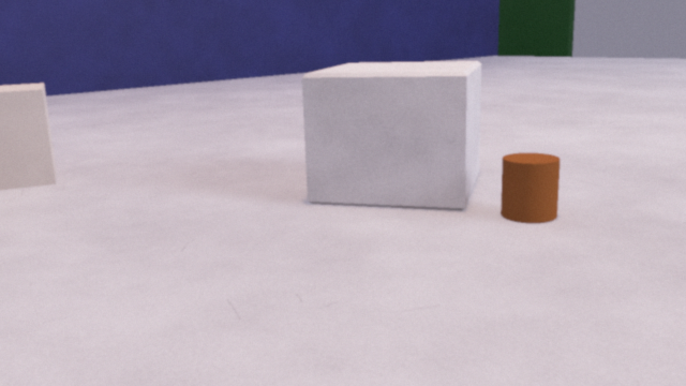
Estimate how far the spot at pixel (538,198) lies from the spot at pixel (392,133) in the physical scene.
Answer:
About 2.1 inches
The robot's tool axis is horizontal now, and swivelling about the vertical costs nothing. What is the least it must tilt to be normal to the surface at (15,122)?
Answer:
About 0°
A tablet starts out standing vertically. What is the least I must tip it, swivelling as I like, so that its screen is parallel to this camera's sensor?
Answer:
About 14°
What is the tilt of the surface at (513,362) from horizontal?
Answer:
About 0°
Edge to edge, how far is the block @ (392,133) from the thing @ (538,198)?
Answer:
About 0.5 inches
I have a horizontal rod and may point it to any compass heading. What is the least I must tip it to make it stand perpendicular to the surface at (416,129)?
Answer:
About 0°
